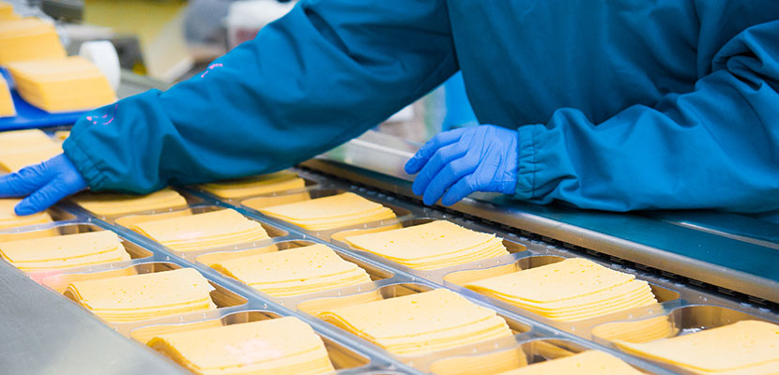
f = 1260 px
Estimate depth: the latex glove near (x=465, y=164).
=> about 1.108 meters
